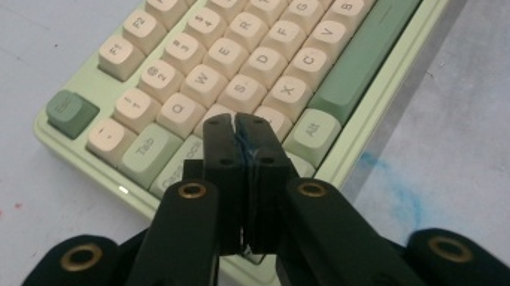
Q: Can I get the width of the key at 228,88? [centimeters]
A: Best guess: 1.6 cm.
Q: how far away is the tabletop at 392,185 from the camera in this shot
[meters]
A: I'd say 0.149 m.
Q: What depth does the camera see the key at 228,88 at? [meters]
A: I'd say 0.149 m.
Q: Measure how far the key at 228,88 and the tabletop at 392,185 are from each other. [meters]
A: Best guess: 0.088 m.
